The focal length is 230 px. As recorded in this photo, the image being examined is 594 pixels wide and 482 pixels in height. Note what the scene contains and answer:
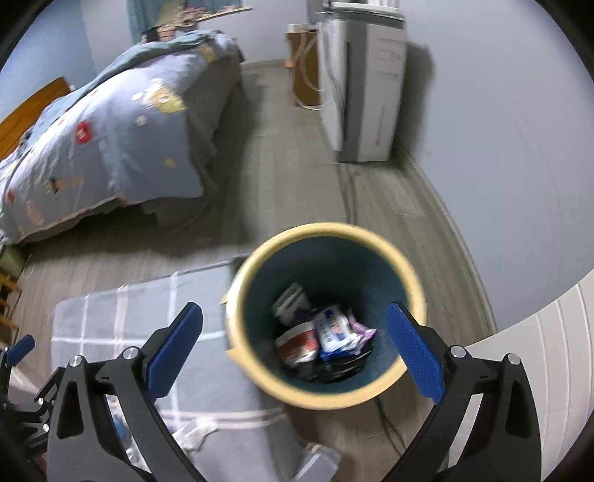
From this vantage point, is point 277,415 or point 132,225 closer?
point 277,415

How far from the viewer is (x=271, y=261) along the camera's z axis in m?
0.344

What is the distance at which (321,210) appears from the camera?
72.4 cm

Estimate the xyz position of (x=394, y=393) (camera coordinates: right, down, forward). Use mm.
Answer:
(229, 343, 401)

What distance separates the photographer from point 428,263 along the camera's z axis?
1.918 feet

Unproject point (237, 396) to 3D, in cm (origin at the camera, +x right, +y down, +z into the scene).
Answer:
(-7.4, 19.9, 24.1)

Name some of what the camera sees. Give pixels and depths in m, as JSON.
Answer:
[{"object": "rug", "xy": [149, 315], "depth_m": 0.312}, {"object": "small cup", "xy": [323, 337], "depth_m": 0.441}]

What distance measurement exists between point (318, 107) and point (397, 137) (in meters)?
0.628

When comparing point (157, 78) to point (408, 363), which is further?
point (157, 78)

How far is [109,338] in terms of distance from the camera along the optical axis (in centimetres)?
28.6

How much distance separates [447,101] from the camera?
0.454m

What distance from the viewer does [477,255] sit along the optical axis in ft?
1.530

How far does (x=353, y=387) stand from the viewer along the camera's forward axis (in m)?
0.246

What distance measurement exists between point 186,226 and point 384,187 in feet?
2.354

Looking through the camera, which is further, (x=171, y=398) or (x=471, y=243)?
(x=471, y=243)

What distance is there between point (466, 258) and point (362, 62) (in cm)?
66.7

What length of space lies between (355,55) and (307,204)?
0.530m

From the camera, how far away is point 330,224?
1.142ft
